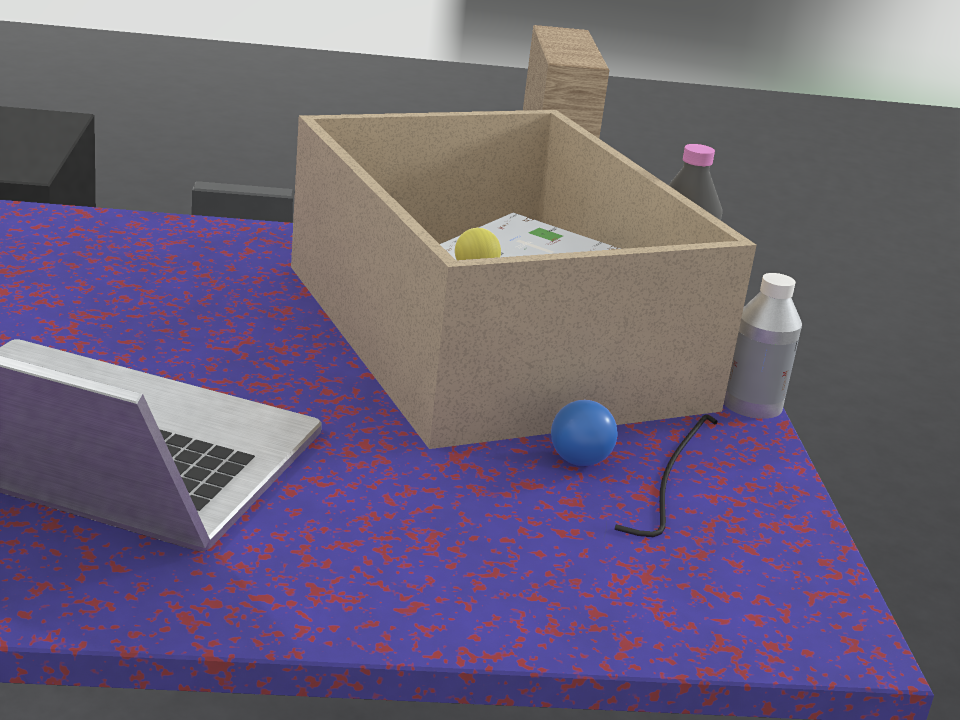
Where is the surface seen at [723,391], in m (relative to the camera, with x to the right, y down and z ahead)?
(0.229, 0.030, 1.322)

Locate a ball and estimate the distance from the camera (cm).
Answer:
(584, 433), 117.8 cm

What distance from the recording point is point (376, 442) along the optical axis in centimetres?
121.1

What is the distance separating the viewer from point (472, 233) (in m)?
1.283

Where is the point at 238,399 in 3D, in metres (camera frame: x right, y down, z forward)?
(-0.211, 0.034, 1.228)

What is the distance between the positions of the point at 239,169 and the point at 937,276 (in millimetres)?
2134

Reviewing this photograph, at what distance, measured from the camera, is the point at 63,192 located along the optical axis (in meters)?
3.168

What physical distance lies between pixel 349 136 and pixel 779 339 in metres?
0.500

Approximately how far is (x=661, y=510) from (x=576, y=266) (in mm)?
216

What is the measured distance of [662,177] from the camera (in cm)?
473.4

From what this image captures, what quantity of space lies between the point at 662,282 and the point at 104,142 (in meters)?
3.537

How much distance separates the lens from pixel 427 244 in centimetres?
117.5

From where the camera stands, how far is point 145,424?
2.946 feet

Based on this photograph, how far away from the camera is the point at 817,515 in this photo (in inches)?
46.50

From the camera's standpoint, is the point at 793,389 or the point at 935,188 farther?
the point at 935,188

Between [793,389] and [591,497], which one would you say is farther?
[793,389]

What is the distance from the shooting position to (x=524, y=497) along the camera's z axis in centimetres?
115.7

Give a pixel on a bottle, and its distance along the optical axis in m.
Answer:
(764,350), 1.298 m

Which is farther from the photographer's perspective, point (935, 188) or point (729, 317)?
point (935, 188)
